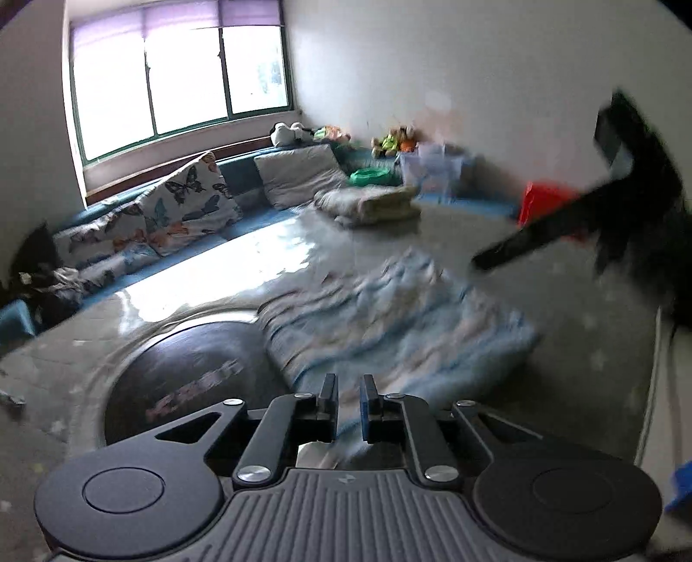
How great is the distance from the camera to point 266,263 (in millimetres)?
483

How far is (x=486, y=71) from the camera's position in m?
1.37

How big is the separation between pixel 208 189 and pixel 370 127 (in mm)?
1323

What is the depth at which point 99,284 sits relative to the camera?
1246 mm

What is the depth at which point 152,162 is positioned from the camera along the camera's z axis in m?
2.02

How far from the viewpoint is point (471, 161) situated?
64.46 inches

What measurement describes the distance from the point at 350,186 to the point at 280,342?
1.94 m

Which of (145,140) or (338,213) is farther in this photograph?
(145,140)

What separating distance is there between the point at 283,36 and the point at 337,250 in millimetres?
3185

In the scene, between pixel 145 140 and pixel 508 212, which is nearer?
pixel 508 212

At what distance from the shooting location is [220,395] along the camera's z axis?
0.867 feet

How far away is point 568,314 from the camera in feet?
1.00

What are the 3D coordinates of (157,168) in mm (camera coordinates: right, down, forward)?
(-1361, -963, 1838)

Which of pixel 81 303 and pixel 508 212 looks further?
pixel 508 212

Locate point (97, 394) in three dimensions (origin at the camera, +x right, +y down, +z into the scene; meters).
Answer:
(-0.277, 0.098, 0.264)

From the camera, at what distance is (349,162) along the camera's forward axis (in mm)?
2286

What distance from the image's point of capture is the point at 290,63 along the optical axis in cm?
247.0

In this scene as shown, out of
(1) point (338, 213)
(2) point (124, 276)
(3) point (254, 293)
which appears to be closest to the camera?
(3) point (254, 293)

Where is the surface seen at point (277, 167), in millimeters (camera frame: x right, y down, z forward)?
(-477, -911, 1959)

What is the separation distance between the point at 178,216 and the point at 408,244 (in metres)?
1.61

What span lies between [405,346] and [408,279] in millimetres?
85

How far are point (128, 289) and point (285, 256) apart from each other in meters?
0.29

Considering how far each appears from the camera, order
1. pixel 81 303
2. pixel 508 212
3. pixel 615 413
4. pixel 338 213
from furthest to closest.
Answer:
pixel 508 212
pixel 81 303
pixel 338 213
pixel 615 413
